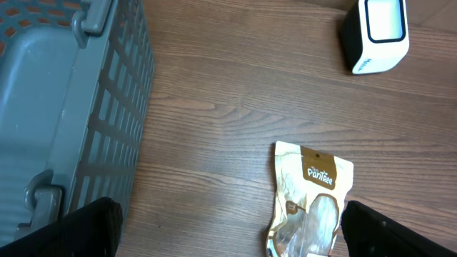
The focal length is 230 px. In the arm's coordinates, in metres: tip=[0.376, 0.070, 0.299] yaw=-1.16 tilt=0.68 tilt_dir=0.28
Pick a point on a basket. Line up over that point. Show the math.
Basket: pixel (75, 157)
Going straight down, the gripper lands at: (210, 187)
Error right in the picture ~ -0.090 m
Error up in the picture ~ 0.025 m
Picture right, in the arm's axes = (cos(yaw), sin(yaw)) = (cos(-1.16), sin(-1.16)) = (0.399, -0.917)
Picture up, in the arm's axes = (-sin(yaw), cos(yaw)) = (0.917, 0.399)
Move = error right * picture right + error up * picture up = -0.090 * (0.399, -0.917) + 0.025 * (0.917, 0.399) = (-0.013, 0.093) m
Goal = tip + move = (0.376, 0.070) + (-0.013, 0.093) = (0.363, 0.163) m
Distance to move = sqrt((-0.013)**2 + 0.093**2) = 0.094 m
Lined up before moving (within 0.02 m)? 0.094 >= 0.02, so no
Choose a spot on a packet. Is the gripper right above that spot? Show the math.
Packet: pixel (315, 174)
Going straight down, the gripper lands at: (210, 187)
Error right in the picture ~ 0.166 m
Error up in the picture ~ 0.021 m
Picture right, in the arm's axes = (cos(yaw), sin(yaw)) = (cos(-1.16), sin(-1.16)) = (0.399, -0.917)
Picture up, in the arm's axes = (-sin(yaw), cos(yaw)) = (0.917, 0.399)
Move = error right * picture right + error up * picture up = 0.166 * (0.399, -0.917) + 0.021 * (0.917, 0.399) = (0.085, -0.144) m
Goal = tip + move = (0.376, 0.070) + (0.085, -0.144) = (0.461, -0.074) m
Distance to move = sqrt(0.085**2 + (-0.144)**2) = 0.167 m
Lined up (within 0.02 m)? 0.167 >= 0.02, so no
